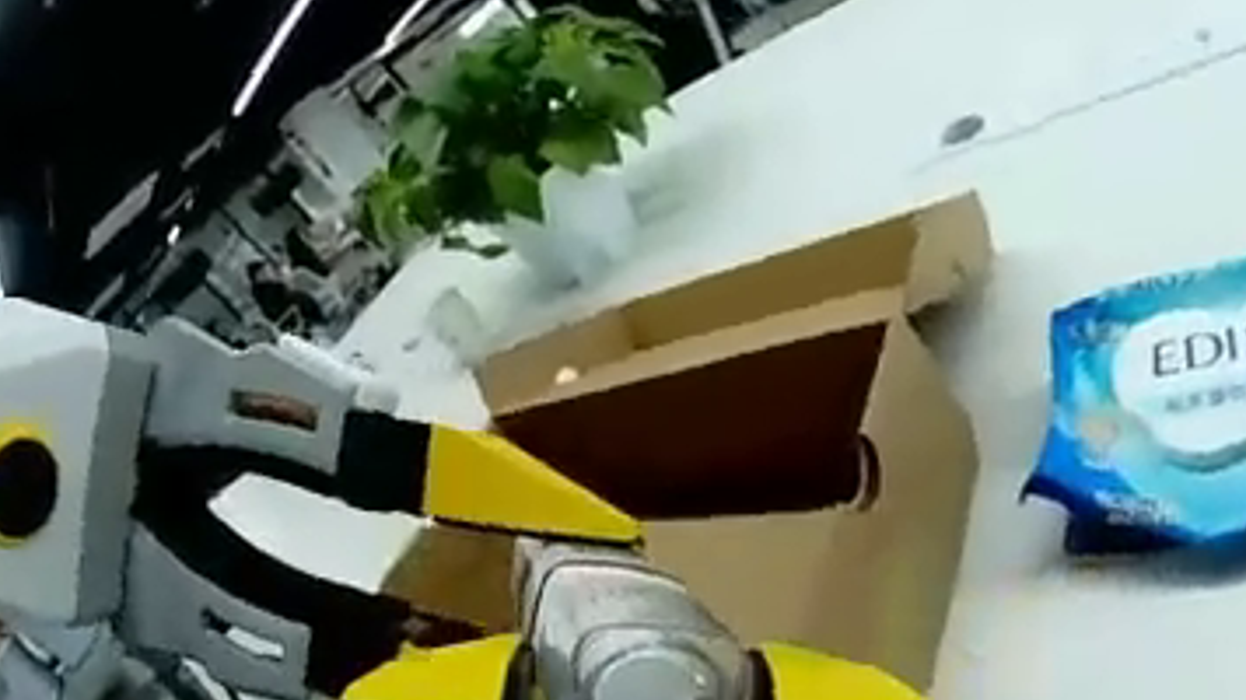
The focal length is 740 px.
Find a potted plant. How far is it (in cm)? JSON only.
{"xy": [509, 152], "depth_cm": 73.5}
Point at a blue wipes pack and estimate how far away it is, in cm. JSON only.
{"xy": [1233, 400], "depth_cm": 19.5}
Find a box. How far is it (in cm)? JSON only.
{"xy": [764, 414], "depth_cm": 34.5}
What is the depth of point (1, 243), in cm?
383.8
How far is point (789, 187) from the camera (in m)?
0.676
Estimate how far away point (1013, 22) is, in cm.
61.4
